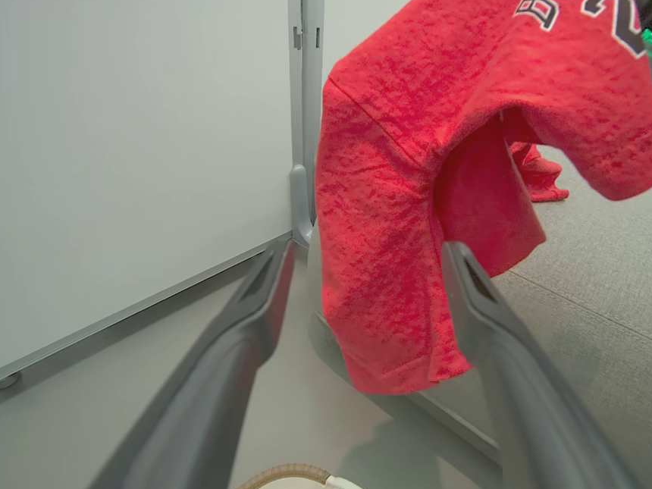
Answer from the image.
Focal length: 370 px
Prompt: What distance separates the point at [302, 44] from the camera?
A: 356 mm
B: 186 mm
C: 682 mm
Response: C

Prompt: Work out how far the point at [302, 44] is from the point at [217, 165].
A: 164 mm
B: 279 mm
Response: B

Prompt: Compute the depth of the point at [217, 165] in camera coordinates.
A: 1421 mm
B: 664 mm
Response: B

Prompt: what depth is the point at [130, 20] at
A: 264 mm
B: 146 mm
C: 477 mm
D: 81 mm
Response: C

Prompt: Which is nearer to us in this shot, the point at [550, 137] or the point at [389, 449]?
A: the point at [550, 137]
B: the point at [389, 449]
Response: A

